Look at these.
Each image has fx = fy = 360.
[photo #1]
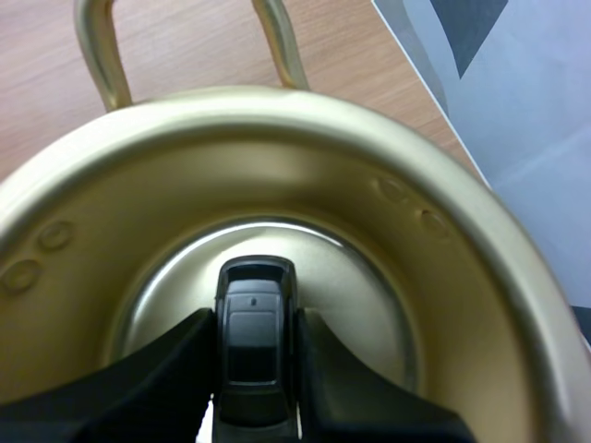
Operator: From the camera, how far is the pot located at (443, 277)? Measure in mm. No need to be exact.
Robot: 105 mm
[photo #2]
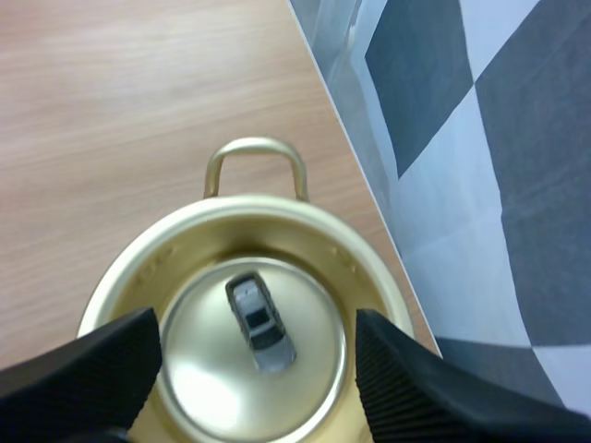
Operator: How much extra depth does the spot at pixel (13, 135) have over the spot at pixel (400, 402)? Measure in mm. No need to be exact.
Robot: 177 mm
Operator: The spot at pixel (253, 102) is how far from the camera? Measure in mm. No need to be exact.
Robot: 285 mm
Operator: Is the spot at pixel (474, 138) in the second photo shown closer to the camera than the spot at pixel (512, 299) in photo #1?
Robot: nope
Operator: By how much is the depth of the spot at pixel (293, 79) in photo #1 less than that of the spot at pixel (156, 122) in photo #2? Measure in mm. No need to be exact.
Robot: 171 mm
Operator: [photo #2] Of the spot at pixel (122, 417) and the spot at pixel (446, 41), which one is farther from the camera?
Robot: the spot at pixel (446, 41)
